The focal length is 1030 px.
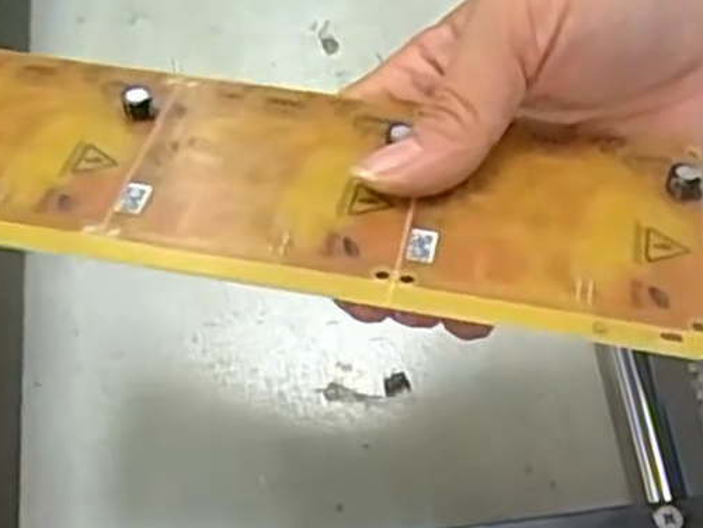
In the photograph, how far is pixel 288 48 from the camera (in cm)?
47.8

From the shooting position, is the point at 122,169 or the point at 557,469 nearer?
the point at 122,169

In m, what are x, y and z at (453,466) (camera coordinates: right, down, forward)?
(0.039, 0.077, 0.391)

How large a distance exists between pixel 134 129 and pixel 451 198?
0.285 ft

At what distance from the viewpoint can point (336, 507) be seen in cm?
39.0

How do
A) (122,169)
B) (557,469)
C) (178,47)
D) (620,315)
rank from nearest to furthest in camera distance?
(620,315) < (122,169) < (557,469) < (178,47)

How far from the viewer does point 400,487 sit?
393 millimetres

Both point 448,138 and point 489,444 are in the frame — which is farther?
point 489,444

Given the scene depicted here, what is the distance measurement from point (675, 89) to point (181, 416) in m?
0.227

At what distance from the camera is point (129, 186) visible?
0.255 m

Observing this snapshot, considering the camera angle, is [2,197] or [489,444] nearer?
[2,197]

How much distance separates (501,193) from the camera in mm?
258

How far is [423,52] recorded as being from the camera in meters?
0.280

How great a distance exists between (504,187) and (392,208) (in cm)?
3.0

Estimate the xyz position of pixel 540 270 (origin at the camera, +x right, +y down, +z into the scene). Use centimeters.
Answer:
(4.4, 0.1, 23.9)

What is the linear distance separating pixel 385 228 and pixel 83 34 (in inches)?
11.63

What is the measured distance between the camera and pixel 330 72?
0.474 metres

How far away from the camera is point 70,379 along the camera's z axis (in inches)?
15.92

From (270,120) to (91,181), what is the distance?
5.0cm

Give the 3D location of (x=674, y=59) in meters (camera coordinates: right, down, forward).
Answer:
(0.081, -0.051, 0.259)

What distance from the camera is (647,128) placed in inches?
10.69

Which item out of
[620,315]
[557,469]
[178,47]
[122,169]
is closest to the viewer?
[620,315]

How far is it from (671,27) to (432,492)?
206 mm
